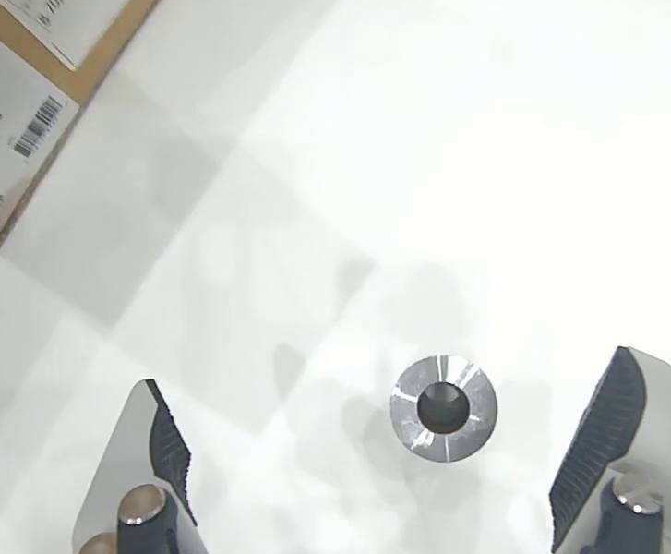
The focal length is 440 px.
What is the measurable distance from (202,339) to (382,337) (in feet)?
0.290

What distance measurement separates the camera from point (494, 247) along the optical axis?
0.659ft

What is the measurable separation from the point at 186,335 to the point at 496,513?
0.168 meters

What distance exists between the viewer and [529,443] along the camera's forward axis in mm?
181

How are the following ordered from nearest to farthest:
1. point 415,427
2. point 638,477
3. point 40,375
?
point 638,477 < point 415,427 < point 40,375

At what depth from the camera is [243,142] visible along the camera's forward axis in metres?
0.241

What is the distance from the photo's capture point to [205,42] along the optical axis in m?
0.259

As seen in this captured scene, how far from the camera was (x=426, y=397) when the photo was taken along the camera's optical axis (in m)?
0.142

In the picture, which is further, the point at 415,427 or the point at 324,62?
the point at 324,62

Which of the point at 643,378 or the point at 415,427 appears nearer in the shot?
the point at 643,378

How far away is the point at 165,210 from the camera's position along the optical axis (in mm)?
245

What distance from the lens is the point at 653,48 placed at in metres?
0.203

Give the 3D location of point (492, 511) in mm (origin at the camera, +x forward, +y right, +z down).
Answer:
(179, 67, 105)

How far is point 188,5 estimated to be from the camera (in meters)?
0.266

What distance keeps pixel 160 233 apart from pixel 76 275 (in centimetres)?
5.1

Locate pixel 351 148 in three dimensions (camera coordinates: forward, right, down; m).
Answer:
(0.227, 0.007, -0.060)

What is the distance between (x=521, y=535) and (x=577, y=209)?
0.488 feet

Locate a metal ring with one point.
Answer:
(443, 407)
